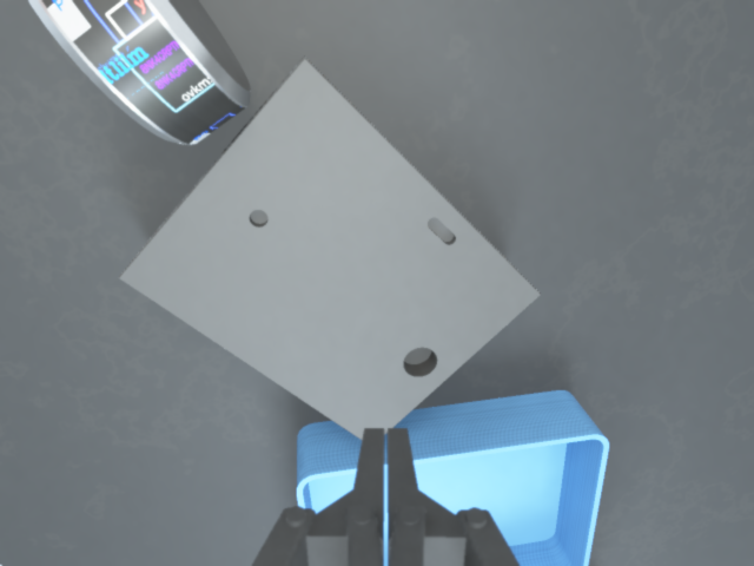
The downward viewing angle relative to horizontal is 64°.
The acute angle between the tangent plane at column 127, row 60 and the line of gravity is 77°.
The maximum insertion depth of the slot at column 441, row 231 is 0.004 metres.
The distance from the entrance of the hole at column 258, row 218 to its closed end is 0.005 metres.
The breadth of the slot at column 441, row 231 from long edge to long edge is 0.006 metres.
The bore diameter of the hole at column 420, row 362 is 0.018 metres.
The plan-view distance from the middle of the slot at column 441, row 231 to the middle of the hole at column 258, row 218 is 0.082 metres.
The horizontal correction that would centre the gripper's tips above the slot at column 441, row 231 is 0.054 metres.
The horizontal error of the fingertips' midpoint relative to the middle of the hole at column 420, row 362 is 0.049 metres.
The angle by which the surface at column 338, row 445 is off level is 90°.
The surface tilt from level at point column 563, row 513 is 88°.
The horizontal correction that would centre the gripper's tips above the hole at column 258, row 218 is 0.060 metres.
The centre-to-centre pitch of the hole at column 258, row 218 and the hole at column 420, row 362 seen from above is 0.109 metres.
